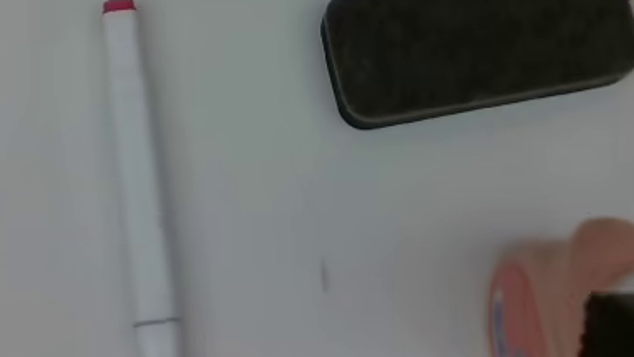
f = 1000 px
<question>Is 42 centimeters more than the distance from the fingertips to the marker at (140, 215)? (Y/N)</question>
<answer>Y</answer>
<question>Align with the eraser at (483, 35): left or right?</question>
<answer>right</answer>
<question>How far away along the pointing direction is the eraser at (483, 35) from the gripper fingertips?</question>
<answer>~23.4 centimeters</answer>
